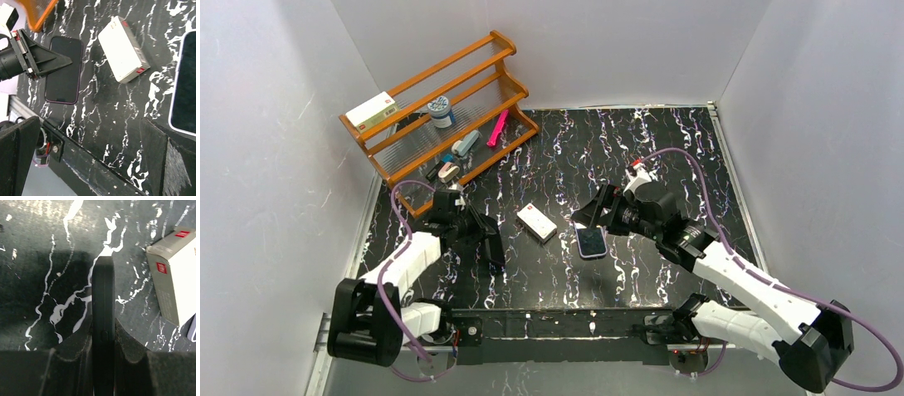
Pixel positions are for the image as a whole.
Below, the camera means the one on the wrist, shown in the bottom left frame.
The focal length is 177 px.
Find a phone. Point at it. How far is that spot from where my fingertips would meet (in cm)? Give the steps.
Where the fingertips would meet: at (103, 320), depth ≈ 14.9 cm
Phone: at (104, 294), depth ≈ 8.8 cm
Forward = object depth − fingertip depth = 8.8 − 14.9 = -6.1 cm
Right of the fingertips ≈ 0.1 cm
Down from the fingertips ≈ -2.1 cm
Total distance = √(forward² + right² + down²) = √((-6.1)² + 0.1² + (-2.1)²) = 6.5 cm
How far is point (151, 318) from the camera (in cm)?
25.0
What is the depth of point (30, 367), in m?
0.033
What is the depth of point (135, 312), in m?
0.226
